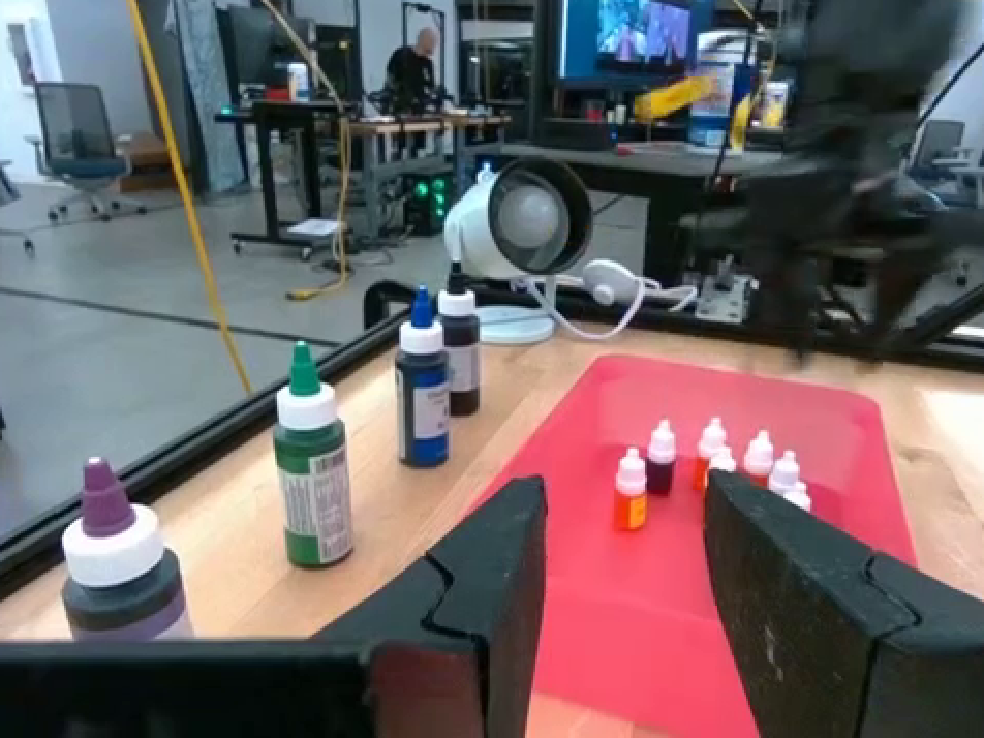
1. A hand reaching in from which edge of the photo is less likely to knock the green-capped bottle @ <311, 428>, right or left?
right
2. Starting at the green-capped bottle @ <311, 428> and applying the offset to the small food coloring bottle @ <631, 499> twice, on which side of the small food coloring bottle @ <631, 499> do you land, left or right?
right
